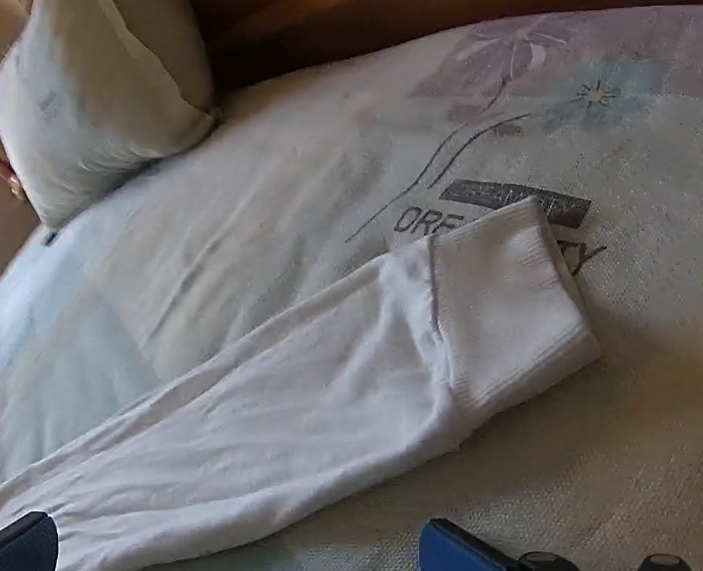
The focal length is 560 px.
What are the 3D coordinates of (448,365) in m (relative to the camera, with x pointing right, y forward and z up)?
(0.030, 0.174, -0.024)

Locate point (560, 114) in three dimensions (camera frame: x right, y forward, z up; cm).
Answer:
(10.4, 25.9, 8.6)

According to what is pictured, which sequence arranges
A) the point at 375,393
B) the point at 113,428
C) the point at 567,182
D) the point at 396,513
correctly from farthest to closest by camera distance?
1. the point at 113,428
2. the point at 567,182
3. the point at 375,393
4. the point at 396,513

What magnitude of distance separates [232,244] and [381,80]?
0.18 metres

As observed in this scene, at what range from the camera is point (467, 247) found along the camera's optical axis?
20.7 centimetres

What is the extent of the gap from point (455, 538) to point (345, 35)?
499mm

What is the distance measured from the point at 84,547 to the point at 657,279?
24.1 cm

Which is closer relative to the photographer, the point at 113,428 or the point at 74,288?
the point at 113,428

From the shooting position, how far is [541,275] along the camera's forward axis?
18.2 cm

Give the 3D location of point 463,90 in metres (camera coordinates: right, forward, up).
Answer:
(0.072, 0.332, 0.121)

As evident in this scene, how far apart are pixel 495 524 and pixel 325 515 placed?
2.19 inches

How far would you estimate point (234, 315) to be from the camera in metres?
0.29

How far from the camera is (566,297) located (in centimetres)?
17.0

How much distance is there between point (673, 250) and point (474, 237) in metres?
0.07

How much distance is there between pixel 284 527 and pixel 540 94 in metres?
0.25

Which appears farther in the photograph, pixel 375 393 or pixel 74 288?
pixel 74 288

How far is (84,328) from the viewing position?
411mm

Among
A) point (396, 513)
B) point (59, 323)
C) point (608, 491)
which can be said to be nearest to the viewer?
point (608, 491)

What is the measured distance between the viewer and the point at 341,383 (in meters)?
0.20

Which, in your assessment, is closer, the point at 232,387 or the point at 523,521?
the point at 523,521

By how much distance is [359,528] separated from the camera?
15.4cm

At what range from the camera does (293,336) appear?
0.763 feet

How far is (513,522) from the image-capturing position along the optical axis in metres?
0.13
